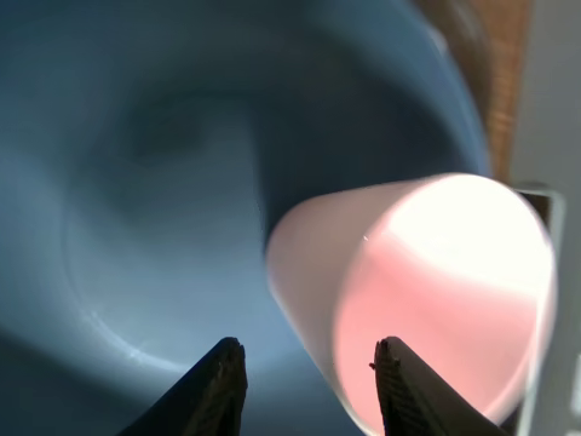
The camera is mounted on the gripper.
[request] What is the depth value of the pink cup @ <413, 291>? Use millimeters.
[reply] Looks like 149mm.
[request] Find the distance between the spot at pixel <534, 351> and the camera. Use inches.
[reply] Depth: 4.6in.
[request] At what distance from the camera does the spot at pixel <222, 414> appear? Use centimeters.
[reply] 7.6cm or so.
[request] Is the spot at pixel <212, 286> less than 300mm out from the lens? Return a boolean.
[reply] true
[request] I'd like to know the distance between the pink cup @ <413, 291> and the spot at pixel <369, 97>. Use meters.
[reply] Roughly 0.081m.
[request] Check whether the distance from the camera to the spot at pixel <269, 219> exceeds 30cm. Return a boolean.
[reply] false
